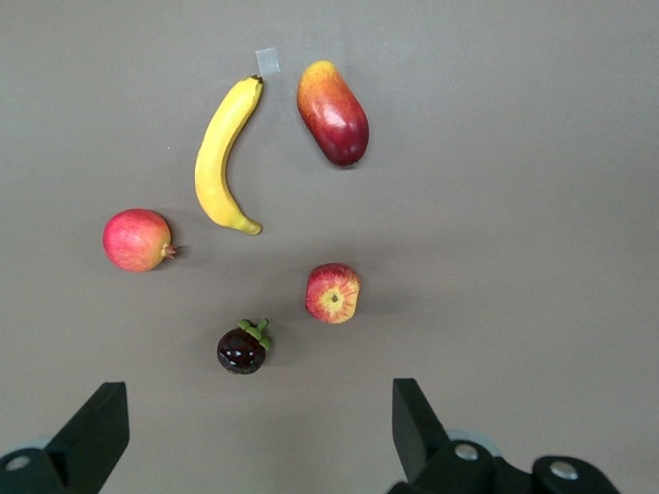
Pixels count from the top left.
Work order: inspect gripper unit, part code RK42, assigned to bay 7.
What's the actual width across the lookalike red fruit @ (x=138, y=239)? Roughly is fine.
8 centimeters
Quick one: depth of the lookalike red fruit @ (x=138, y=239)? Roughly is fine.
52 centimeters
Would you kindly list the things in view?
There is a banana, a mango, a pomegranate, an apple, a dark purple fruit with a green top, a piece of tape and two black gripper fingers.
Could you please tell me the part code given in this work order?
The part code is RK42.
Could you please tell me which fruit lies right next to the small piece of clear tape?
The banana
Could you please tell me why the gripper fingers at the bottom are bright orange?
They're actually black, not orange.
